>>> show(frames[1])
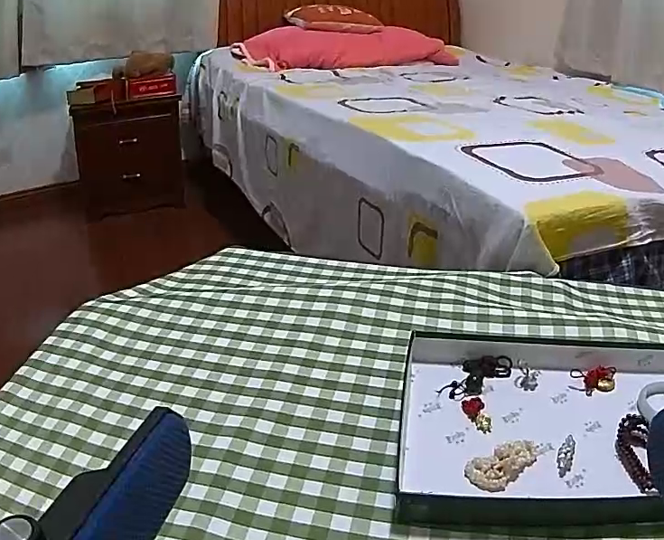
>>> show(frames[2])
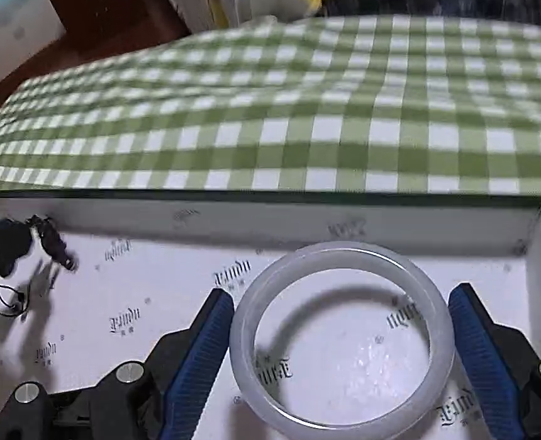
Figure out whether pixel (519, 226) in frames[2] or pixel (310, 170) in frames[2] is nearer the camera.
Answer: pixel (519, 226) in frames[2]
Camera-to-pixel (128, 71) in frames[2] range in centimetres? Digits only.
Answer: 32
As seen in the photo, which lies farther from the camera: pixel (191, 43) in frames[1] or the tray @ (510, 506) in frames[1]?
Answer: pixel (191, 43) in frames[1]
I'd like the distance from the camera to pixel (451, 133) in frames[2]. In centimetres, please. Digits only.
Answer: 17
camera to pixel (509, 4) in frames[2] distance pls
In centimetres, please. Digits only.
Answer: 38
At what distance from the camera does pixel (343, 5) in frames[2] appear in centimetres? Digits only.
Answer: 34
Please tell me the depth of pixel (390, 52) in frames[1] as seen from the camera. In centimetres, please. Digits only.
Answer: 225
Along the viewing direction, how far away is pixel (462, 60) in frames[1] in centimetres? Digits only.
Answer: 251
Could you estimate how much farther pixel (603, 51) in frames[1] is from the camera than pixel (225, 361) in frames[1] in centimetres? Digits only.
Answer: 142
